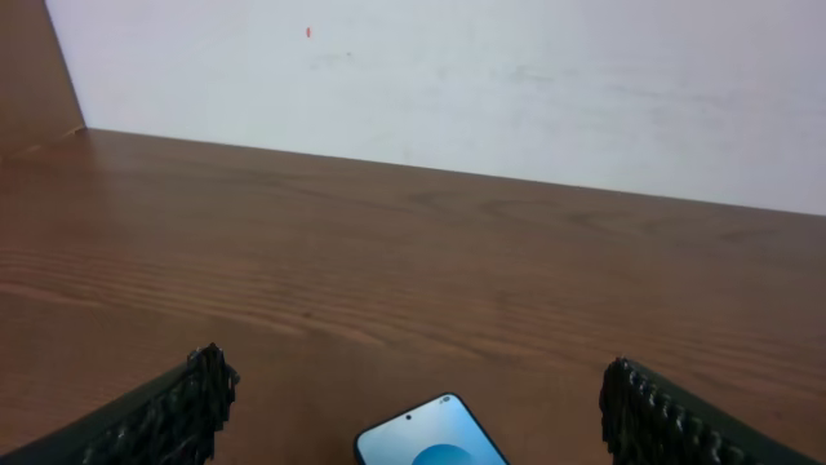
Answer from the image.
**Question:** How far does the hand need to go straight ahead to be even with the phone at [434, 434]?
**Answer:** Estimated 101 millimetres.

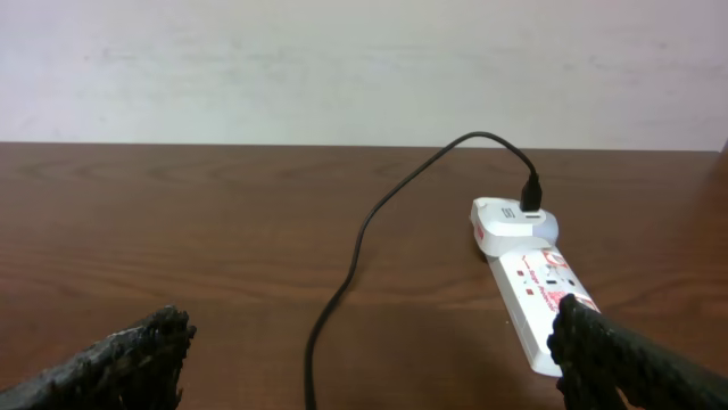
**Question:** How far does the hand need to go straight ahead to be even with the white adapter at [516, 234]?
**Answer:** Estimated 203 millimetres.

